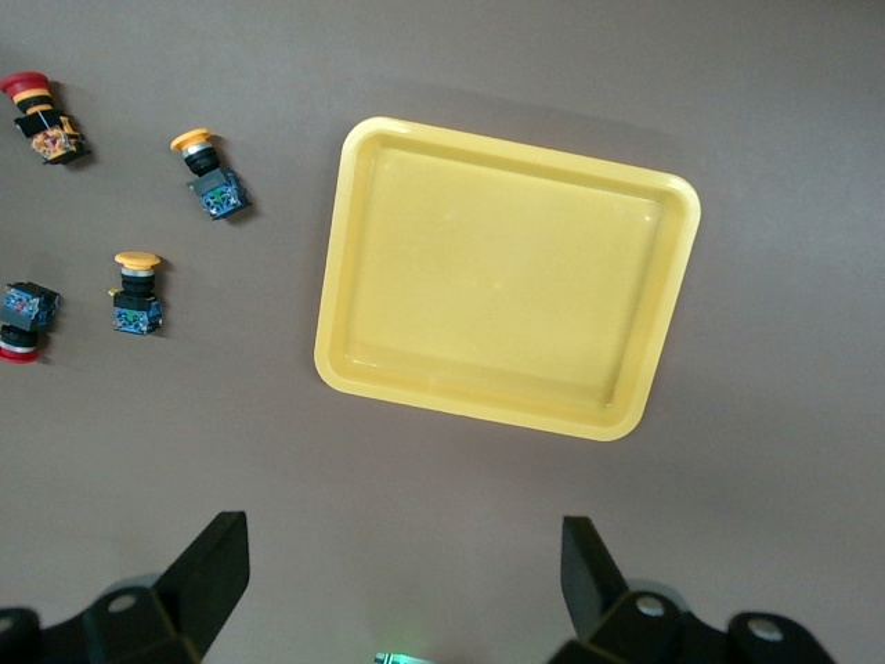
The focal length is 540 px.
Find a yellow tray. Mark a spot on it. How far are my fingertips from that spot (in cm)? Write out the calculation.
Where the fingertips would meet: at (410, 529), depth ≈ 16.4 cm
Yellow tray: at (505, 275), depth ≈ 53.8 cm
Forward = object depth − fingertip depth = 53.8 − 16.4 = 37.4 cm
Right of the fingertips ≈ 7.0 cm
Down from the fingertips ≈ -11.8 cm
Straight-line distance = √(forward² + right² + down²) = √(37.4² + 7.0² + (-11.8)²) = 39.8 cm
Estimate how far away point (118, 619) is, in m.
0.10
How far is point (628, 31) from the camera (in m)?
0.48
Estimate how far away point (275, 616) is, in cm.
65.0
